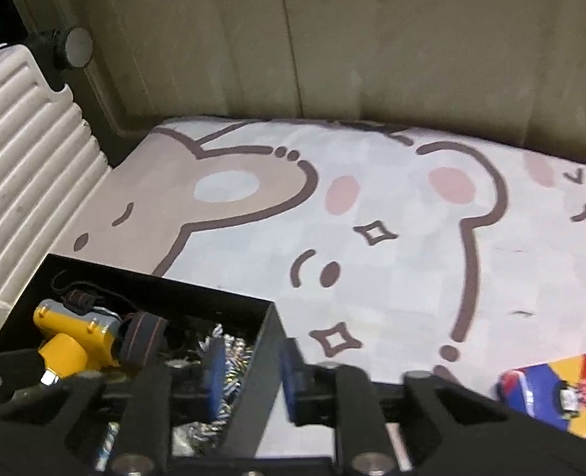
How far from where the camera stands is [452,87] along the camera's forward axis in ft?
1.244

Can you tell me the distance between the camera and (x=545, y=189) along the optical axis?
0.343 meters

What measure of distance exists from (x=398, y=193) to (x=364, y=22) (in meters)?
0.169

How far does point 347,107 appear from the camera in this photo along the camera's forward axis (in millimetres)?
440

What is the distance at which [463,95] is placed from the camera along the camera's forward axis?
381 mm

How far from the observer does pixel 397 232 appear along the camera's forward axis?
0.337m

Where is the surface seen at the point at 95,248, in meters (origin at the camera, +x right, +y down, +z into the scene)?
(-0.197, 0.010, 0.379)

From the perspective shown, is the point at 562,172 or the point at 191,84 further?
the point at 191,84

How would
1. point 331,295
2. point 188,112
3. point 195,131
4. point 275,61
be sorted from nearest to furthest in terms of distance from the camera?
point 331,295 → point 275,61 → point 195,131 → point 188,112

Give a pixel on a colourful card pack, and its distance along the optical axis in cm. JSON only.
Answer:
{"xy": [562, 401], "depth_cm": 21.0}

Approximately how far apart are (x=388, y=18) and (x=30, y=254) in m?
0.432

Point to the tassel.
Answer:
(234, 349)

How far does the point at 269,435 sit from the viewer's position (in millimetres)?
243

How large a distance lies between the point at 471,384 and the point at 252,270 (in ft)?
0.628

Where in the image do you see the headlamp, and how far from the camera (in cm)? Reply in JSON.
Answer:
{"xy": [71, 338], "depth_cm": 25.9}

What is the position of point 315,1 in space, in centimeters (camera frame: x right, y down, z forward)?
(2.6, -22.8, 35.1)

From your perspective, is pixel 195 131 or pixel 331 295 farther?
pixel 195 131

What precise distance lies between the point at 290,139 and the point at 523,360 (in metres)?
0.307

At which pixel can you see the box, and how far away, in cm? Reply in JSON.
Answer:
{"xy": [159, 284], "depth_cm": 25.7}

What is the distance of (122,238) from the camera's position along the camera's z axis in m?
0.380

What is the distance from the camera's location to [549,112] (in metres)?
0.354
